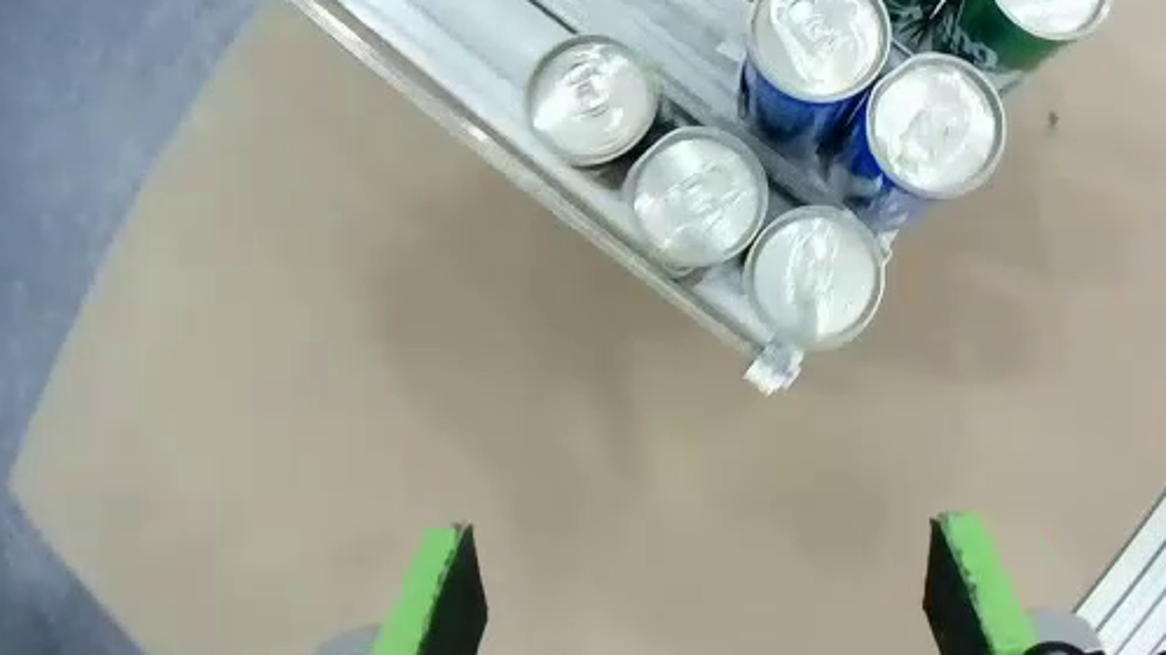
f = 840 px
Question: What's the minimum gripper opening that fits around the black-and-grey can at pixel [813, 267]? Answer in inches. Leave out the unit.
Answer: 2.1

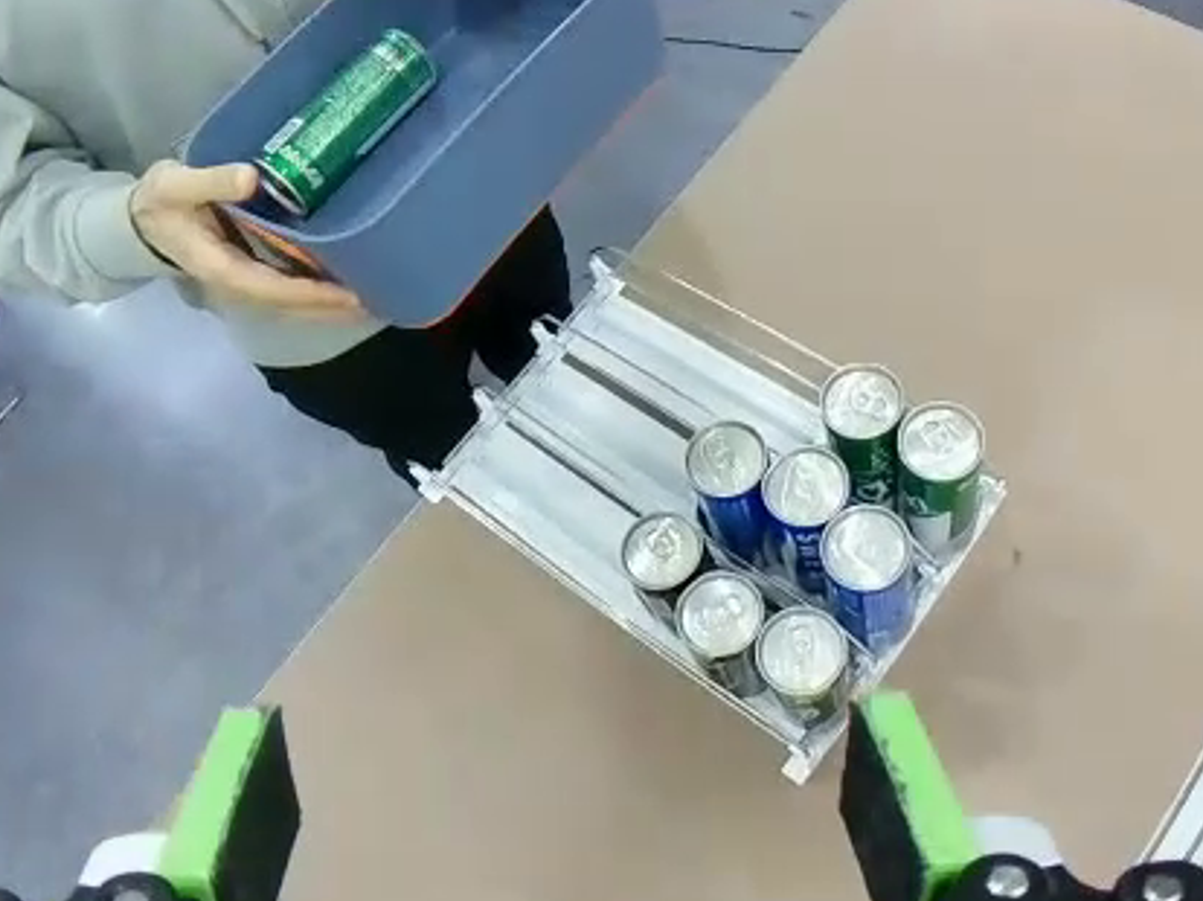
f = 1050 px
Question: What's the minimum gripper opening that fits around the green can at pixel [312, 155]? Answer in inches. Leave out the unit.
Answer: 1.9

